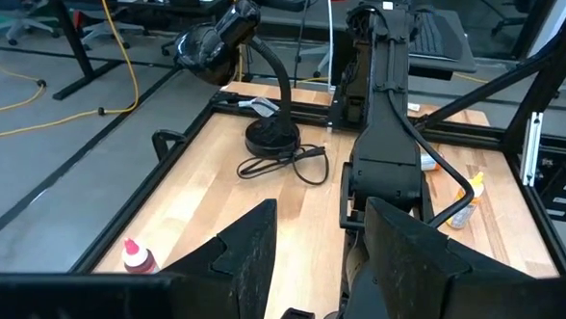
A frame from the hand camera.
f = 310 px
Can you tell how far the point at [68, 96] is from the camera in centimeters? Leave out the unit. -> 258.1
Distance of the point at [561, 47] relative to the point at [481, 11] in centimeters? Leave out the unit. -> 382.8
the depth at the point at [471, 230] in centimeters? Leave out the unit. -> 53.9
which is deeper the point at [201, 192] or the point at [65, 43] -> point at [65, 43]
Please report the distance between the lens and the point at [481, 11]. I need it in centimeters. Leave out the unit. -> 353.1
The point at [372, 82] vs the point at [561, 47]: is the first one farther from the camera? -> no
